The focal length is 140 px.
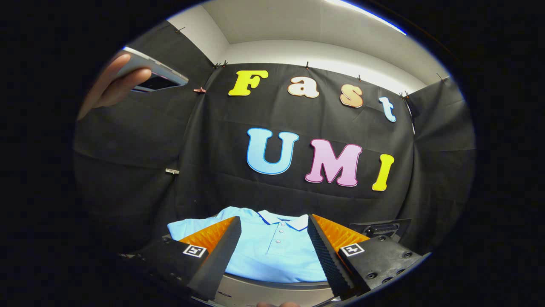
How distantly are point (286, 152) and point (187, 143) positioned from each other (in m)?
0.690

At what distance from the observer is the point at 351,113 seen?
32.33 inches

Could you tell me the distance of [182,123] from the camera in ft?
2.650

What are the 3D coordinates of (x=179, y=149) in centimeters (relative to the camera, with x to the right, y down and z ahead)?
(-68.6, -8.2, 82.6)

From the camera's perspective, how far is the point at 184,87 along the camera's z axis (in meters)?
0.703

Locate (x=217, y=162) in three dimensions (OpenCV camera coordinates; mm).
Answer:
(-377, 24, 859)

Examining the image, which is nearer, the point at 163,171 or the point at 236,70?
the point at 163,171

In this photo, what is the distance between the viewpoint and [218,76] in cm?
90.0

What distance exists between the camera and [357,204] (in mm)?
754

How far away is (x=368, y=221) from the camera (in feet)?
2.376

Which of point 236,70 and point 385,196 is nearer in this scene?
point 385,196

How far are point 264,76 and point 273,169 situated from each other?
2.587 feet

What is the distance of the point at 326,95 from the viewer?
2.761 ft

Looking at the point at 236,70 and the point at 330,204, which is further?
the point at 236,70

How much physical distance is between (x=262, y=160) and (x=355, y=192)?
644mm

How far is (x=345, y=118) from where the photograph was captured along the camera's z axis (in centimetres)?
82.3

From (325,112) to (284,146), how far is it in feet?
1.260

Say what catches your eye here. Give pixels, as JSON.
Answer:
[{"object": "phone", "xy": [155, 74]}, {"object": "light blue polo shirt", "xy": [272, 251]}]
